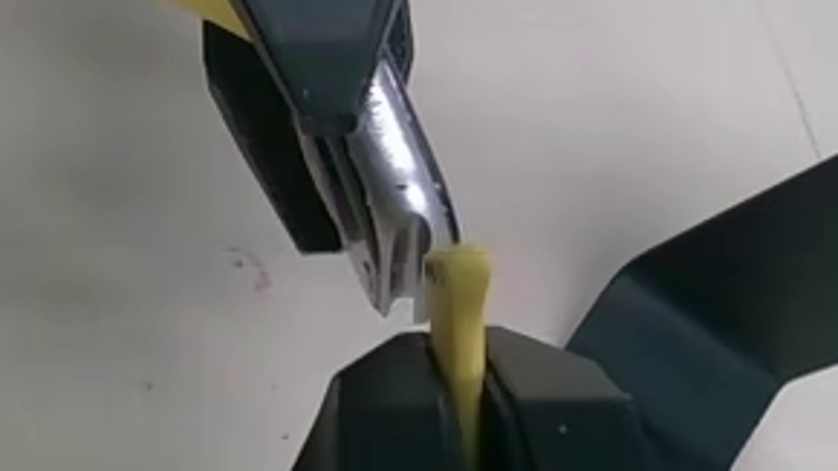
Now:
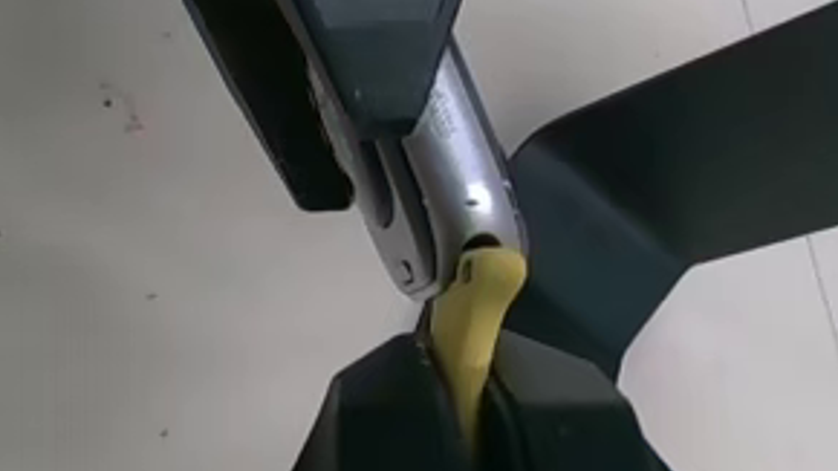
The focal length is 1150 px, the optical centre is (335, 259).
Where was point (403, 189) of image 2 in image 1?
moved
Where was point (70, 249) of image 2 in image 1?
[210, 394]
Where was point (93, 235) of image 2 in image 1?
[229, 380]
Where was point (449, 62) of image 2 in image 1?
moved
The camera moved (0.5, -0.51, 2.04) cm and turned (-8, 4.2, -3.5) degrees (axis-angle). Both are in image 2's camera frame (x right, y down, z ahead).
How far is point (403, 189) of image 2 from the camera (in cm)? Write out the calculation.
Match in image 1: it moved, so can't triangulate
Estimated depth ~ 9.5 cm
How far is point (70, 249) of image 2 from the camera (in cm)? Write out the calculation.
Match in image 1: (210, 394)
Lens distortion: small
Without the rotation = (210, 394) rotated by (8, -4.2, 3.5) degrees = (122, 223)
Parallax in x = 122 - 70 = 52 px
Pixels from centre = 122 - 335 = -213 px
Depth = (focal length * move right - pixels from centre * move ahead) / parallax = (1150 * 0.5 - (-213) * 2.04) / 52 = (575 - (-434.52)) / 52 = 1009.52 / 52 = 19.4 cm
